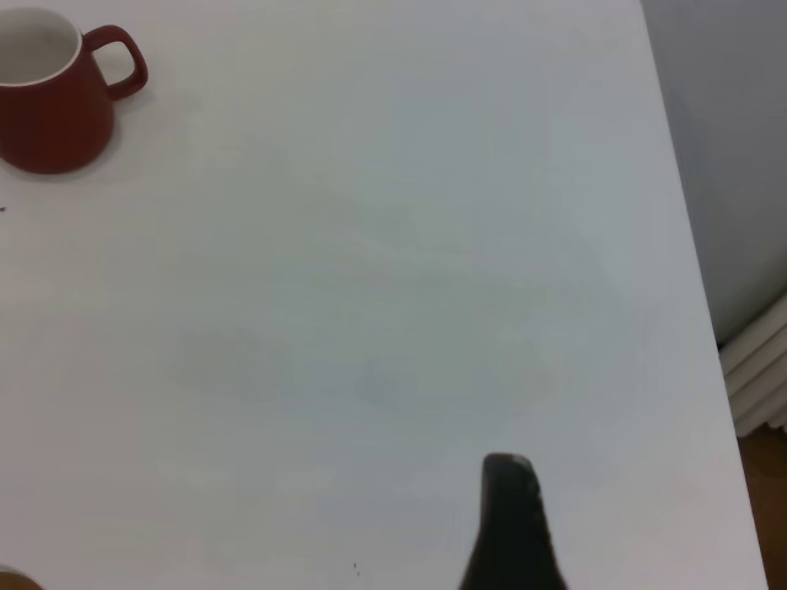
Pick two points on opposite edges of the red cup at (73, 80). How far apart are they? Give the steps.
Actual size ≈ 10.1 cm
Endpoints: (73, 26), (73, 169)
Apparent size = 169 - 26 = 143 px
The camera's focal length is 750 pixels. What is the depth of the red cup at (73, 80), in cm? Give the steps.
Depth = focal length * actual size / apparent size = 750 * 10.1 / 143 = 53.0 cm
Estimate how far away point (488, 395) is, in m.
0.50
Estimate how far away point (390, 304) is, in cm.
53.2
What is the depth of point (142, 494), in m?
0.45
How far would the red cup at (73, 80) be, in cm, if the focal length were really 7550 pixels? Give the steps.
Depth = focal length * actual size / apparent size = 7550 * 10.1 / 143 = 533.3 cm
